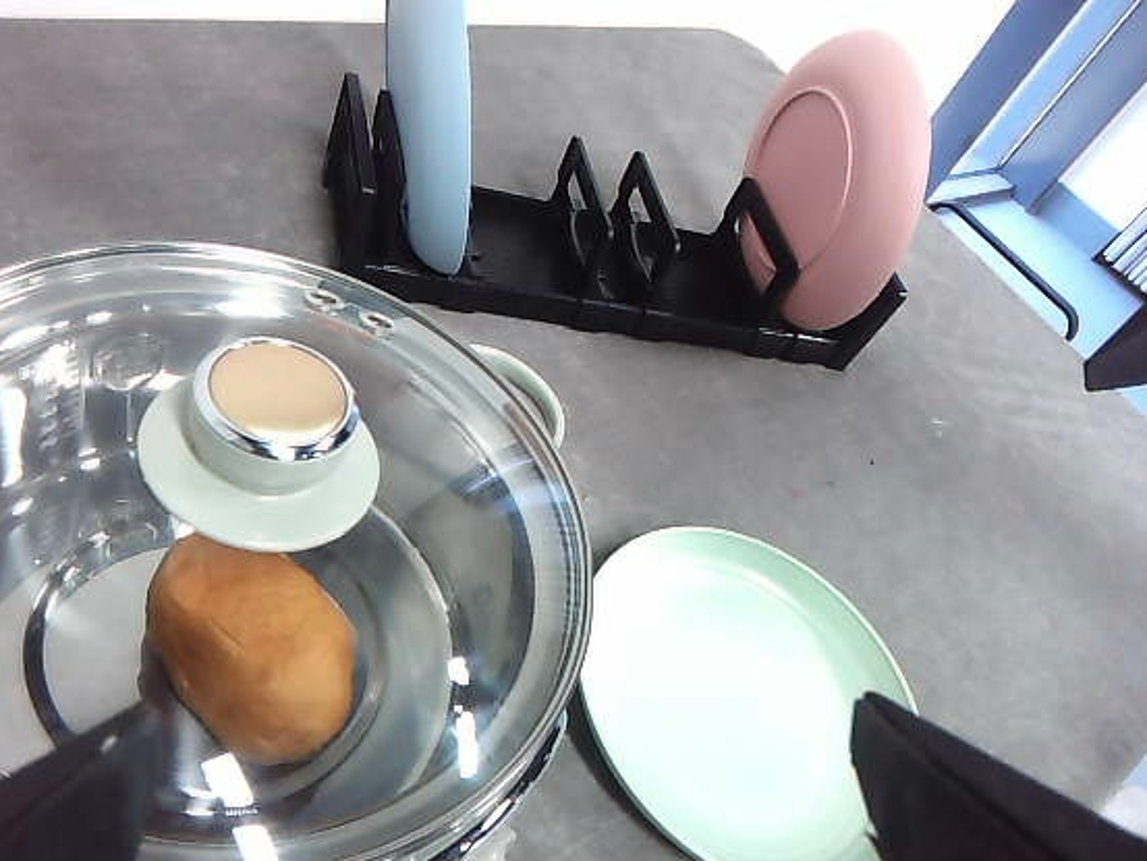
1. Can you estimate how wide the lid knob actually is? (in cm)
6.1 cm
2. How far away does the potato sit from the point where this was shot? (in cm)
32.4 cm
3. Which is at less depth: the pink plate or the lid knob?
The lid knob
